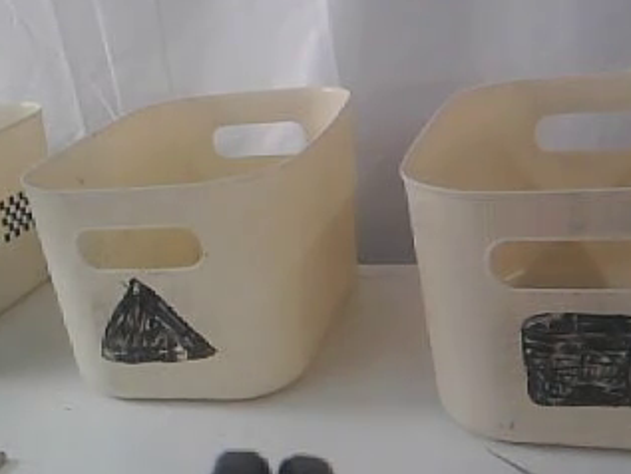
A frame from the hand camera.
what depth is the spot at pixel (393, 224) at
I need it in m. I'd say 0.842 meters.
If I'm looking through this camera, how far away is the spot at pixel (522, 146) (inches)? Estimated at 27.5 inches.
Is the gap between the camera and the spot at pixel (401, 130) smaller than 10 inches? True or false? False.
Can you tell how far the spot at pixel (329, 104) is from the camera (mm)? About 748 millimeters.
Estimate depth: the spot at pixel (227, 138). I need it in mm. I'd estimate 810 millimeters.
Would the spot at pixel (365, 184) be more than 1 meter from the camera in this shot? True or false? False.
